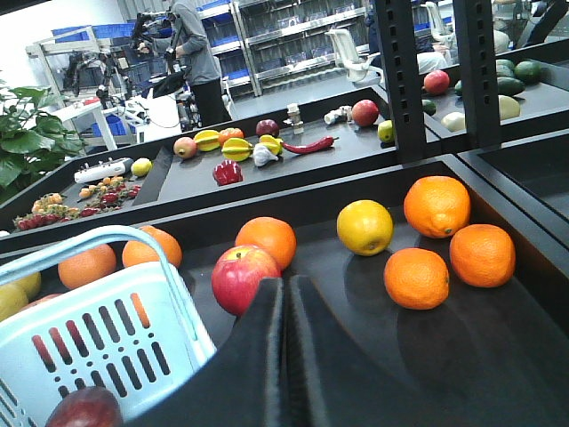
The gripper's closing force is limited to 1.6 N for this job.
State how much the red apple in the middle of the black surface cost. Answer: I can't tell what the apple cost from a photo.
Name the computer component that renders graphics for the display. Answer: The graphics processing unit (GPU)
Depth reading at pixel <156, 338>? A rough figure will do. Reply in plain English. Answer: The distance from the camera to pixel <156, 338> is 19 inches.
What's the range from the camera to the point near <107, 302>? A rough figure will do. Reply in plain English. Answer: The distance from the camera to the point near <107, 302> is 19 inches.
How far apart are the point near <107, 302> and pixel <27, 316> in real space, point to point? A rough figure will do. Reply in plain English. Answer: A string stretched from the point near <107, 302> to pixel <27, 316> would measure 3 inches.
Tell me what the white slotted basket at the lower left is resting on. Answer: The white slotted basket is resting on a black surface.
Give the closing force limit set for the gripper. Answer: 1.6 N
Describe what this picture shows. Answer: Black display counters hold assorted fruits and vegetables, with a white slotted basket at the lower left, a person standing in the background and shelves of blue bins behind.
